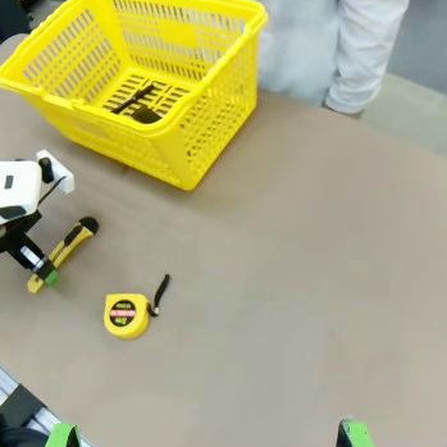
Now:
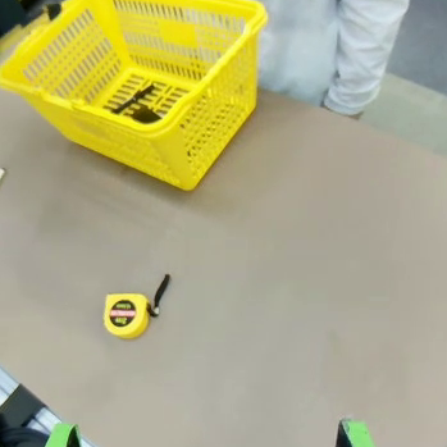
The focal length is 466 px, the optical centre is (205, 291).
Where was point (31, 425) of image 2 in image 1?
[30, 426]
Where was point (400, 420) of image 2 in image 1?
[400, 421]
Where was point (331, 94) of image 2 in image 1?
[332, 92]
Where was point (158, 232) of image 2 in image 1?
[158, 232]
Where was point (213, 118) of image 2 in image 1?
[213, 118]
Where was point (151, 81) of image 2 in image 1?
[151, 81]
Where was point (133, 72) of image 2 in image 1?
[133, 72]
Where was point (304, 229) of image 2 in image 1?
[304, 230]
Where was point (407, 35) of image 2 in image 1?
[408, 35]
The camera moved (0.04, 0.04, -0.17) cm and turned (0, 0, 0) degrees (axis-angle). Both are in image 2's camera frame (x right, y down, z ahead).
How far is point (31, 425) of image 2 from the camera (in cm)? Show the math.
Match in image 1: (30, 426)
Lens distortion: too large to triangulate
Estimated depth ≈ 75.3 cm
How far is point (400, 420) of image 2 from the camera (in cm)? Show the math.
Match in image 1: (400, 421)
Lens distortion: too large to triangulate
Estimated depth ≈ 50.3 cm
